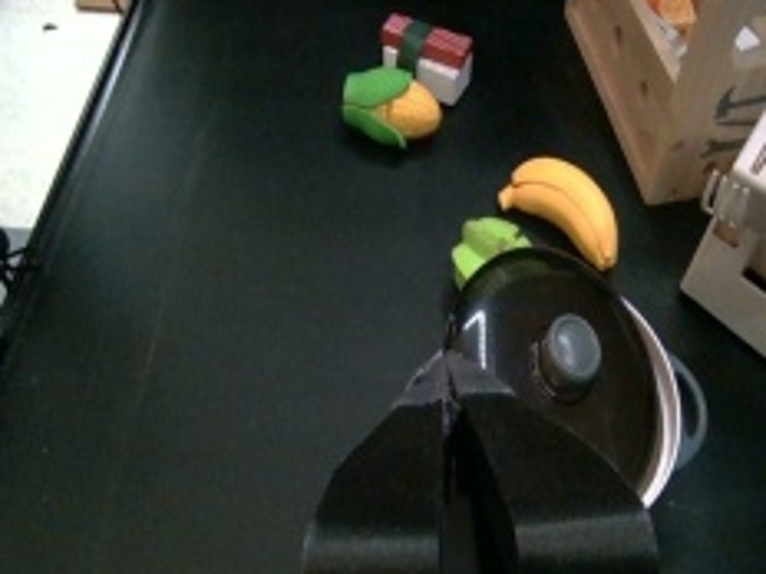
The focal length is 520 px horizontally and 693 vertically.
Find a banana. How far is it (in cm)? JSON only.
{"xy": [559, 192], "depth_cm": 36.0}
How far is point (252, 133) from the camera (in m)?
0.425
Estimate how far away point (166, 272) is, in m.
0.354
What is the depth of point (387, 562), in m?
0.071
